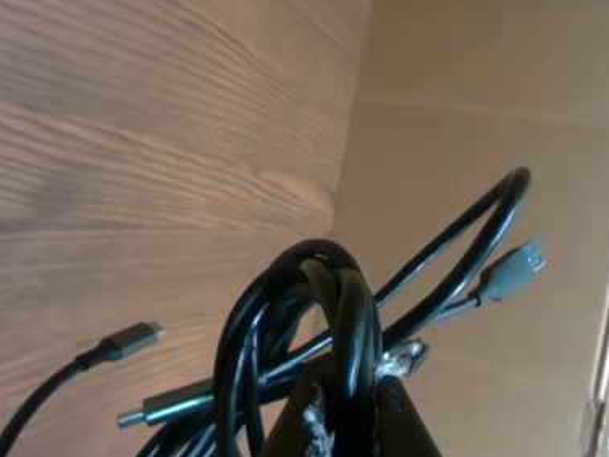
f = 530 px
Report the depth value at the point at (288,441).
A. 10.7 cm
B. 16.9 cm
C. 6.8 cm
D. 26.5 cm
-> C.
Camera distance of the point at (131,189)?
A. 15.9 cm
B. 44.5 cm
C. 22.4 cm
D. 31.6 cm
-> B.
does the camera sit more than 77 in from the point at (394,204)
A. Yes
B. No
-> B.
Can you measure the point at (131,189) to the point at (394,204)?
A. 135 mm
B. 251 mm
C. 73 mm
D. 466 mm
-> D.
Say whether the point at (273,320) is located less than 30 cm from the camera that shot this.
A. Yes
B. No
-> A.
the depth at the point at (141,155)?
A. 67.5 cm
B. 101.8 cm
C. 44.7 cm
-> C.
